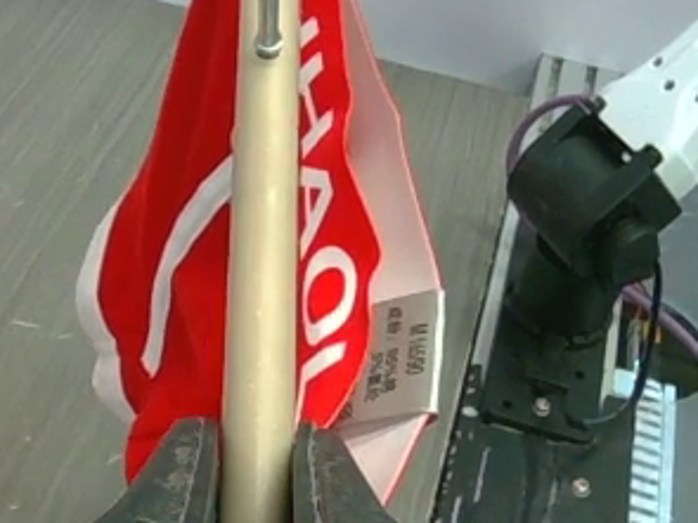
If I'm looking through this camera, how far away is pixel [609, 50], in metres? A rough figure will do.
Around 0.90 metres.
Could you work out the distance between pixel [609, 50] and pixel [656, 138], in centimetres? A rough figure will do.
Somewhere around 35 centimetres.
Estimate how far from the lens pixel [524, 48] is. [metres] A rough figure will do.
0.91 metres or so.
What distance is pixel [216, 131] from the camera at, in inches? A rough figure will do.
It's roughly 8 inches from the lens.
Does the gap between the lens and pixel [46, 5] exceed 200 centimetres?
no
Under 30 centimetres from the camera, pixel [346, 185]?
yes
